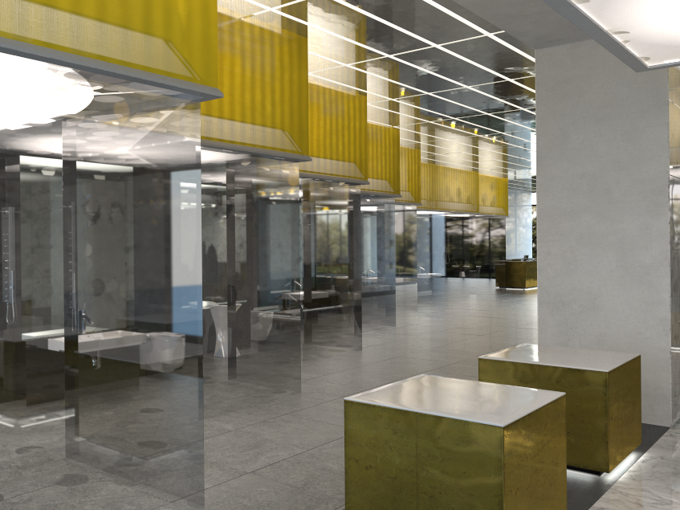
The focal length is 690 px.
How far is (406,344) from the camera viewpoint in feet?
58.4

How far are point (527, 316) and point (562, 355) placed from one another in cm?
1689

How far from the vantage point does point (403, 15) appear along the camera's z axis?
10901 mm

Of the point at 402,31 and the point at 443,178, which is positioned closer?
the point at 402,31

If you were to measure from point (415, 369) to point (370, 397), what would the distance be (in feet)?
27.5

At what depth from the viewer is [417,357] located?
15.8 metres

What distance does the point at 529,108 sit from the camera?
1939 centimetres

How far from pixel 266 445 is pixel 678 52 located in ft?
19.0

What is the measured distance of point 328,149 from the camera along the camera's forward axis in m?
15.2

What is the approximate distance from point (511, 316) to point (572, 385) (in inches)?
698

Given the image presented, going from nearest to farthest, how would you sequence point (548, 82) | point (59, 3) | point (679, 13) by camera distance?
point (59, 3) → point (679, 13) → point (548, 82)

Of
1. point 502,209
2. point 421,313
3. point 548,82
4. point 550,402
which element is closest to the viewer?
point 550,402

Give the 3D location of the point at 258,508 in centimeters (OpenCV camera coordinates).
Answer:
(-77, 237, 646)

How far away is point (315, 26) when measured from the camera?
36.6 ft

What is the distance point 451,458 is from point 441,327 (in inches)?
641

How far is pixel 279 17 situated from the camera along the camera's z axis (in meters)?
10.4

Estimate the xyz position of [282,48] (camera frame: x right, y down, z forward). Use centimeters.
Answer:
(-90, -328, 1102)

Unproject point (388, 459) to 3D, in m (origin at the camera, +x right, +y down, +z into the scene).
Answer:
(0.36, 1.66, 5.91)

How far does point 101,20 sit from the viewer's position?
514cm

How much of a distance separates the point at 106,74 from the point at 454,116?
15592 mm

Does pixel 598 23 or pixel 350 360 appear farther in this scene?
pixel 350 360

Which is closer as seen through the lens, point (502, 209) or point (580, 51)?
point (580, 51)

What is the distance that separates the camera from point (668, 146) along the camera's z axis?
1063 cm
